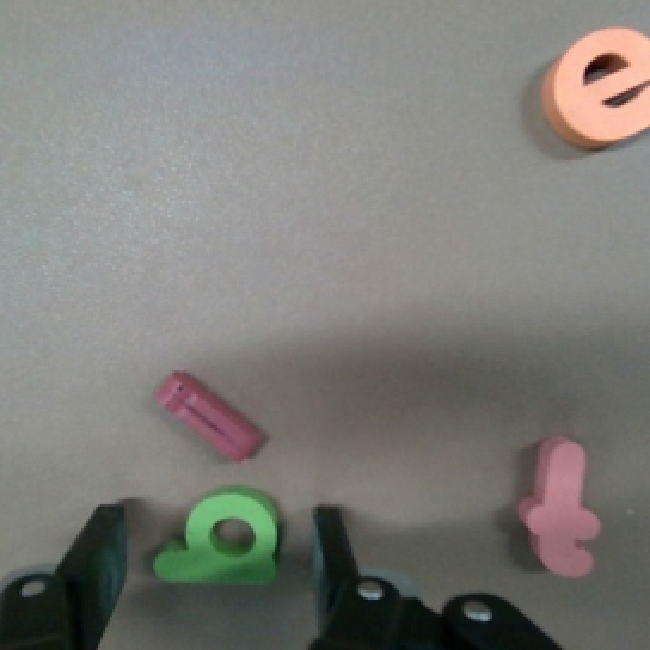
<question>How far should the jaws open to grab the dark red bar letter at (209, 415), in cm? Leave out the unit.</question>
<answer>1</answer>
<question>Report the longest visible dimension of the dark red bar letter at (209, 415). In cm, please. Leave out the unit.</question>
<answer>3</answer>
